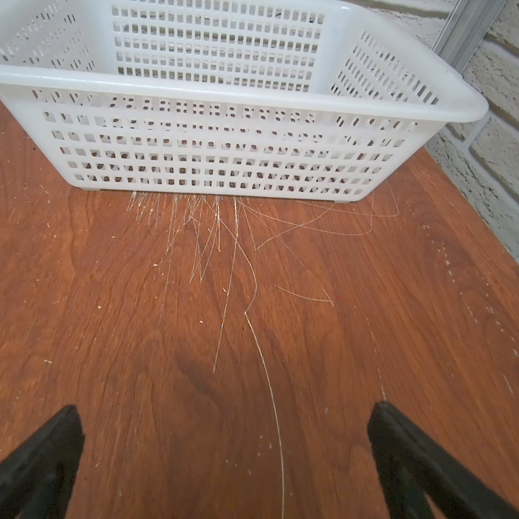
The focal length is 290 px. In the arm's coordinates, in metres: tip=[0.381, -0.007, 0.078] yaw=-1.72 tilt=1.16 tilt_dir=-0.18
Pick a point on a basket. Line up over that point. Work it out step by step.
Basket: at (209, 148)
Spot straight below the gripper: (213, 455)
Gap right in the picture ≈ -0.010 m
Gap up in the picture ≈ 0.169 m
Picture right, in the arm's axes = (cos(yaw), sin(yaw)) = (cos(-1.72), sin(-1.72)) = (-0.149, -0.989)
Picture up, in the arm's axes = (-sin(yaw), cos(yaw)) = (0.989, -0.149)
Move = gap right * picture right + gap up * picture up = -0.010 * (-0.149, -0.989) + 0.169 * (0.989, -0.149) = (0.169, -0.015) m
Target = tip + move = (0.381, -0.007) + (0.169, -0.015) = (0.550, -0.022) m
Length of the move = sqrt(0.169^2 + (-0.015)^2) = 0.170 m
Lined up already (within 0.02 m)? 0.170 >= 0.02, so no
